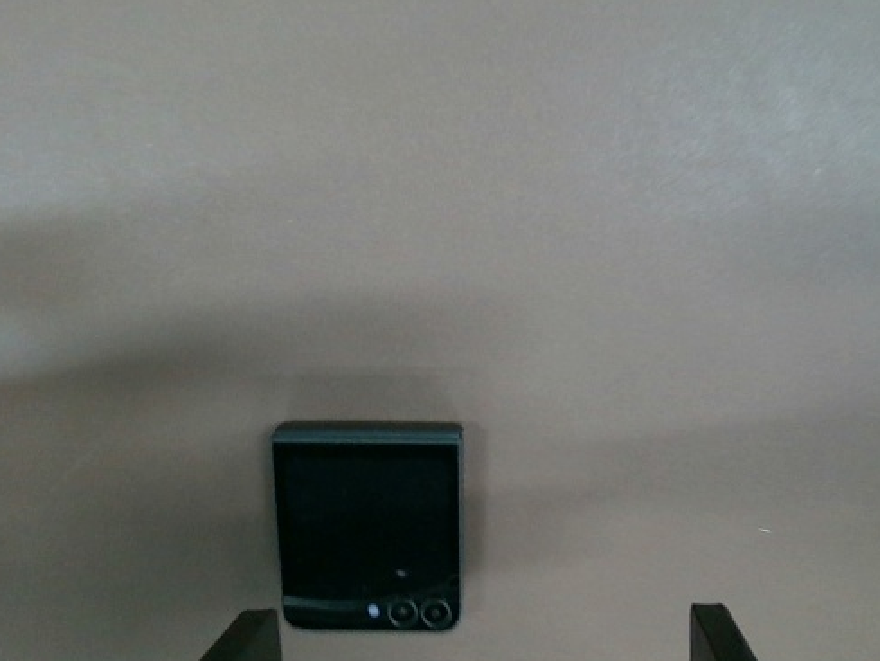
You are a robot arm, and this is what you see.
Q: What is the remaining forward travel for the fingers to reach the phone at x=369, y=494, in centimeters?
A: 10.1 cm
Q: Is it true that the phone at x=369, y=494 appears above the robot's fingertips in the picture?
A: Yes
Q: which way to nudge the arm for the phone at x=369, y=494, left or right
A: Left
